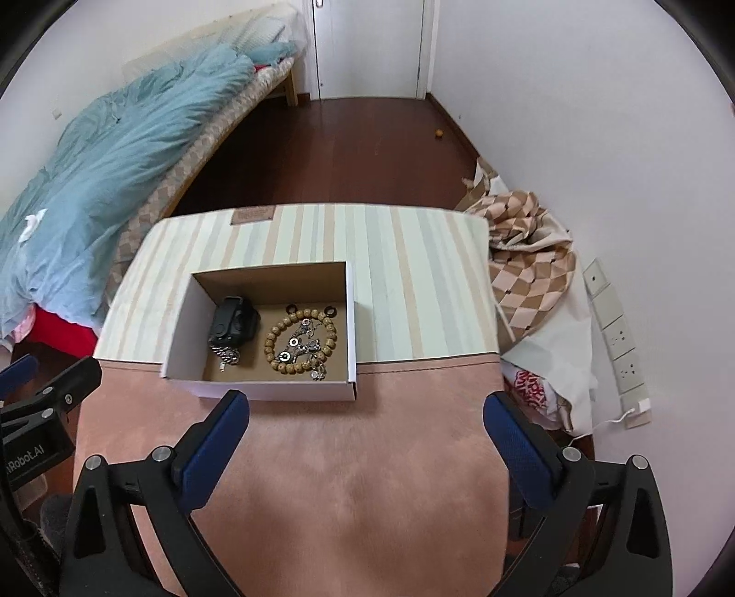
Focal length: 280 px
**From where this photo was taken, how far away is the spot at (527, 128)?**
I'd say 750 mm.

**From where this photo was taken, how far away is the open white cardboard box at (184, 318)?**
I'd say 249 mm.

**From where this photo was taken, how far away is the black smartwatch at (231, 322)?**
I'd say 259 mm.

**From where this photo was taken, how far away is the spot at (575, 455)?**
I'd say 61 mm.

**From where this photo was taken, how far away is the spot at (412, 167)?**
I'd say 1240 mm.

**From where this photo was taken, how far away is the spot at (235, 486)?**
I'd say 223 mm.

